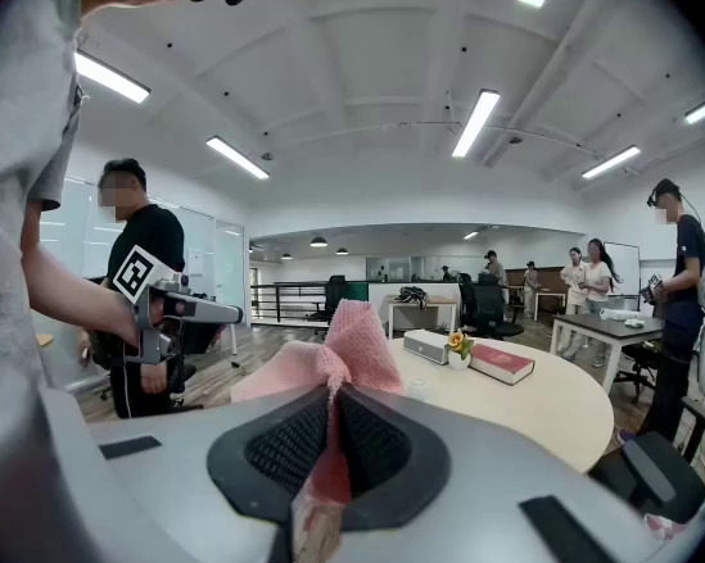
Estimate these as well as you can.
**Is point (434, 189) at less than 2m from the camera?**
no

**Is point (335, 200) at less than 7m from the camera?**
yes

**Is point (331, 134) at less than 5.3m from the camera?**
yes

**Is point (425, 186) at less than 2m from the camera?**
no

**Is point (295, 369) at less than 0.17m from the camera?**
yes

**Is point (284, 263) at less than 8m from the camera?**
yes

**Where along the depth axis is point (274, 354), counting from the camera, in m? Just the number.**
2.56

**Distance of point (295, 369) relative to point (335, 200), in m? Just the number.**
4.07

